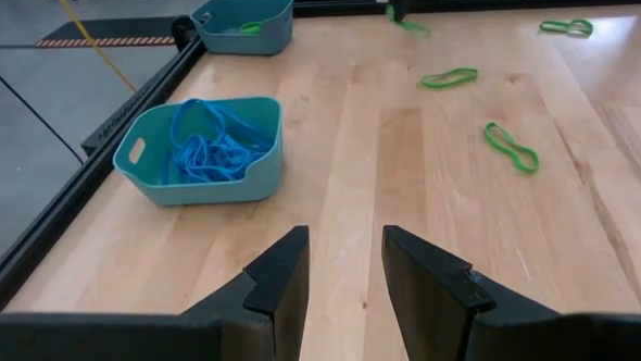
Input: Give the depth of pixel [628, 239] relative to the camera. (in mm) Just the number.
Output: 280
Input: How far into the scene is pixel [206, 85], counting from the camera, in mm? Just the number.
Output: 514
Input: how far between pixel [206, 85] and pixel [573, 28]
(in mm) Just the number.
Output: 545
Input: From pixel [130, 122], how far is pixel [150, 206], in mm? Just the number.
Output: 145
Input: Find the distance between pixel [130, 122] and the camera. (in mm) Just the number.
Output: 439
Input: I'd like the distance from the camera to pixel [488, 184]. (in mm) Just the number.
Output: 334
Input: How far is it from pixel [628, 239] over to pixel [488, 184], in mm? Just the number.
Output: 111
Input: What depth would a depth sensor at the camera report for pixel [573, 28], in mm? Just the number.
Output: 523
